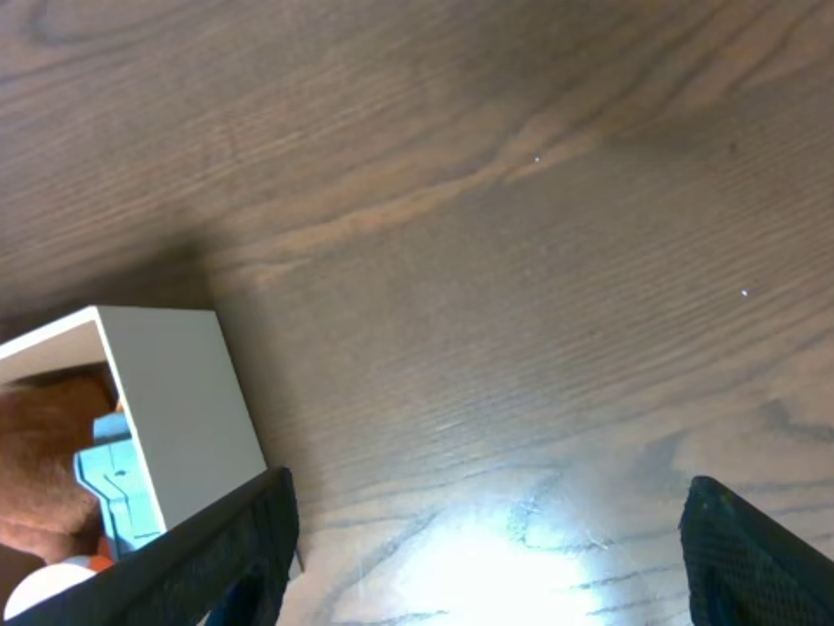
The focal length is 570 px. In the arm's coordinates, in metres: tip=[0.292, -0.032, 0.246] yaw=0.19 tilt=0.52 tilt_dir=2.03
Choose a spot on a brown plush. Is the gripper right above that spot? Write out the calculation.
Brown plush: at (14, 496)
Where the gripper would land: (552, 397)
Offset right in the picture ≈ -0.292 m
Offset up in the picture ≈ -0.053 m
Picture right, in the arm's axes = (cos(yaw), sin(yaw)) = (cos(0.19), sin(0.19)) = (0.982, 0.189)
Picture up, in the arm's axes = (-sin(yaw), cos(yaw)) = (-0.189, 0.982)
Move = offset right * picture right + offset up * picture up = -0.292 * (0.982, 0.189) + (-0.053) * (-0.189, 0.982) = (-0.277, -0.107) m
New position = tip + move = (0.292, -0.032) + (-0.277, -0.107) = (0.015, -0.139) m
Distance to move = sqrt((-0.277)^2 + (-0.107)^2) = 0.297 m
Lined up (within 0.02 m)? 0.297 >= 0.02, so no
